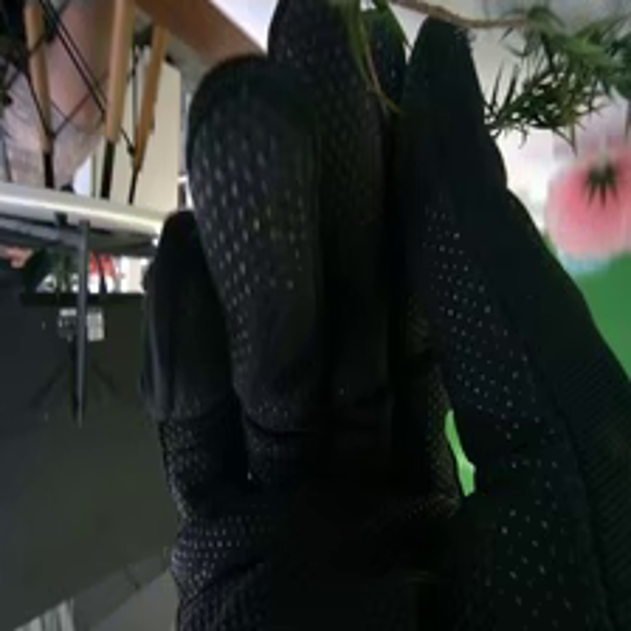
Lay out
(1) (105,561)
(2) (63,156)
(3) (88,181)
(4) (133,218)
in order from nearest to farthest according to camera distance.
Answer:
(4) (133,218), (1) (105,561), (2) (63,156), (3) (88,181)

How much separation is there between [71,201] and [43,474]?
34.5 cm

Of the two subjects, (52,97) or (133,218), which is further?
(52,97)

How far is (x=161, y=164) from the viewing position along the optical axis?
2.002 m

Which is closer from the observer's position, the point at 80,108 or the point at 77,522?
the point at 77,522

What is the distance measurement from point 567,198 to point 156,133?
7.245 feet

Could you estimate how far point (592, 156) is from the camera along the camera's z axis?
0.169 meters

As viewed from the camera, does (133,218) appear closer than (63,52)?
Yes

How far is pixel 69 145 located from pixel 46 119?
57 millimetres

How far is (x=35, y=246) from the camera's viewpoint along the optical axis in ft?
1.904

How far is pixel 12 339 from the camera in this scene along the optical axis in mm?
580

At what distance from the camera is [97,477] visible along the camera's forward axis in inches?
26.59

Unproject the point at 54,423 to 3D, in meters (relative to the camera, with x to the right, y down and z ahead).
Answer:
(-0.522, 0.123, 0.624)

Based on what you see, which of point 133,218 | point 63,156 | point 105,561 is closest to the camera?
point 133,218

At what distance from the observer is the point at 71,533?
648 mm

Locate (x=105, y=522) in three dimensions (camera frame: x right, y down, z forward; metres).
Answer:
(-0.465, 0.257, 0.689)

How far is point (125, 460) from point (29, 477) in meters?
0.160

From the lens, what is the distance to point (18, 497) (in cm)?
59.2

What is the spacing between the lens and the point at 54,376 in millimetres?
622

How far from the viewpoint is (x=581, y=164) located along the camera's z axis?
0.566 ft

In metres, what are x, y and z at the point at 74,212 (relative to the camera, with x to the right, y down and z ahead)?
(-0.376, -0.087, 0.486)

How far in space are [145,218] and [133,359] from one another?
24.3 cm

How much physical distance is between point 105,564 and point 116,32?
628 millimetres
